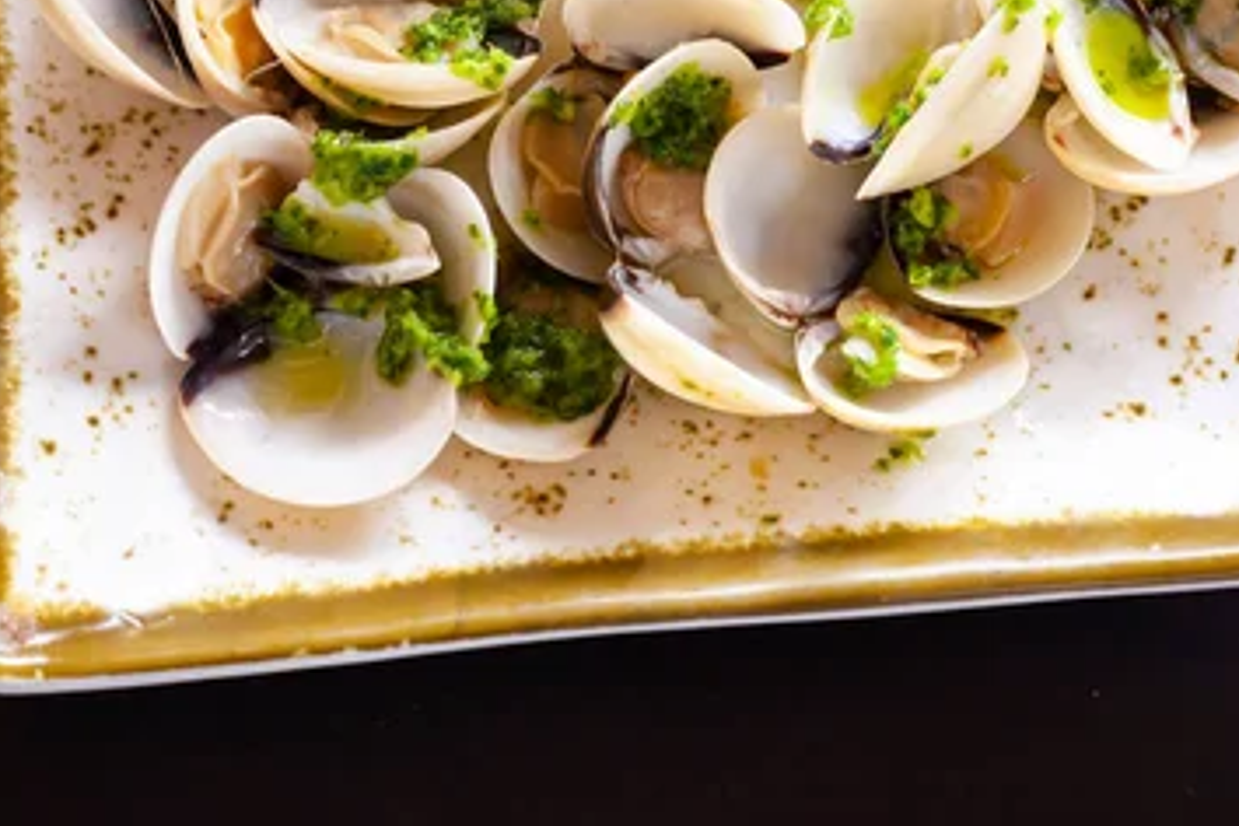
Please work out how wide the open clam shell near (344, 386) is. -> 5.0 cm
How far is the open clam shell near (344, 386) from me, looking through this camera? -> 45.9 cm
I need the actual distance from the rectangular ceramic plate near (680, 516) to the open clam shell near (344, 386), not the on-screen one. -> 5.2 cm
